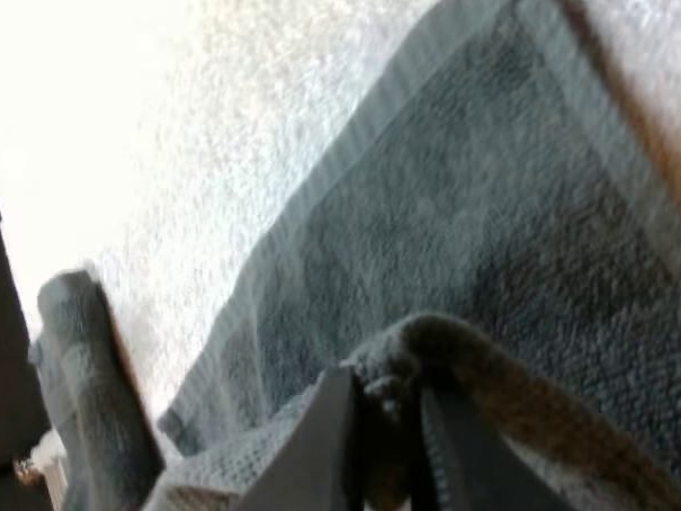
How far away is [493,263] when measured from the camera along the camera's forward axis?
18.0 centimetres

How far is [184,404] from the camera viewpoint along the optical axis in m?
0.354

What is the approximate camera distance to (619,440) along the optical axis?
0.142 m

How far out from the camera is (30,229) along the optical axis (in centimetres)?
55.5

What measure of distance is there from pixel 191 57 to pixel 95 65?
115mm

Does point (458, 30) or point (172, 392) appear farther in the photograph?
point (172, 392)

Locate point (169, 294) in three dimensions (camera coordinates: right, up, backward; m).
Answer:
(-0.090, -0.020, -0.362)

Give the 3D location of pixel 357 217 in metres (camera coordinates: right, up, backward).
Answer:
(0.005, 0.012, -0.216)

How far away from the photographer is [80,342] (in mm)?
422

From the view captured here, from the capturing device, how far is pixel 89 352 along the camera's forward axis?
1.371ft

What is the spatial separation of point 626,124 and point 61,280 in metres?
0.381

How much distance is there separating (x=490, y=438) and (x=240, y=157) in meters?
0.212

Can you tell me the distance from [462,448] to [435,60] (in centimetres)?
12.6

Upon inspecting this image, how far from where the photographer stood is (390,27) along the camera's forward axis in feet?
0.648

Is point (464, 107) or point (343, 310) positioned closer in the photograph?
point (464, 107)

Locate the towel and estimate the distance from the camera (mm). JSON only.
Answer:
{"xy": [387, 414], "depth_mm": 104}

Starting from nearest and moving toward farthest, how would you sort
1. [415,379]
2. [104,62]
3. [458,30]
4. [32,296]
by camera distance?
[415,379] < [458,30] < [104,62] < [32,296]

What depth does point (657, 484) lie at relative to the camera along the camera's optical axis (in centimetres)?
14.3
